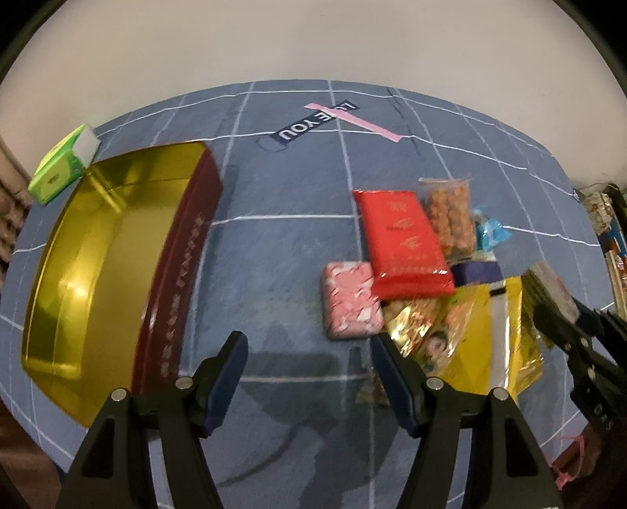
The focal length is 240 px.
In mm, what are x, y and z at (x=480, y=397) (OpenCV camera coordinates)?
(63, 47, 63)

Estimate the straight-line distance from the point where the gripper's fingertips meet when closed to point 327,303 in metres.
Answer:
0.03

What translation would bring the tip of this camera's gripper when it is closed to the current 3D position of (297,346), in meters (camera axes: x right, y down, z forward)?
(-0.008, 0.016, 0.025)

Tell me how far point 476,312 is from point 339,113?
0.911 ft

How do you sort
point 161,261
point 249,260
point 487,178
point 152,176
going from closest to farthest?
1. point 161,261
2. point 249,260
3. point 152,176
4. point 487,178

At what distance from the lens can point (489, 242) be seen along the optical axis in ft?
0.56

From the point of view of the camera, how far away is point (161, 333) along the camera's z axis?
0.411 feet

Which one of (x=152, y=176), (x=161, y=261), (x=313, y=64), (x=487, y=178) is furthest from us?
(x=313, y=64)

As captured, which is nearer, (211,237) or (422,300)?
(422,300)

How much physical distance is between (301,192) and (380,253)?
94 millimetres

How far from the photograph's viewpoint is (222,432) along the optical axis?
0.13 metres

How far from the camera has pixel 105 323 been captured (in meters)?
0.15

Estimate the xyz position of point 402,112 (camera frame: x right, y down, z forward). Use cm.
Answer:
(13.4, -22.7, 27.6)

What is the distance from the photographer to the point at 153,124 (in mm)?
269

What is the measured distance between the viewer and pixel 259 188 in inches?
8.22

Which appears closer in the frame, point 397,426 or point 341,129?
point 397,426

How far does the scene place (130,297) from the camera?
164 millimetres

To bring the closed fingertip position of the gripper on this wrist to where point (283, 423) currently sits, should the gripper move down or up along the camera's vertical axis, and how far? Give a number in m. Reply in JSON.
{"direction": "down", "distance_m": 0.065}

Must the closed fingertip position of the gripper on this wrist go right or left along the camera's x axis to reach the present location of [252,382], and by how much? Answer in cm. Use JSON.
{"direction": "left", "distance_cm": 3.7}

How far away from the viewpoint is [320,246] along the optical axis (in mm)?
186

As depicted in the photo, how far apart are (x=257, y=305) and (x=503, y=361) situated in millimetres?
167

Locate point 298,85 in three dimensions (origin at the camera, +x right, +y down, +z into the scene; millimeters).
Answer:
(-17, -293, 300)

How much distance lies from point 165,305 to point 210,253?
0.208 ft

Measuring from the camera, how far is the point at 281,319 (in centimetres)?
16.2

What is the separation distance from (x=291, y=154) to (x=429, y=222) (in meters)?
0.15

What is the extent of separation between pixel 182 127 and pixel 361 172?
0.25 meters

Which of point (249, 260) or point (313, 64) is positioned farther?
point (313, 64)
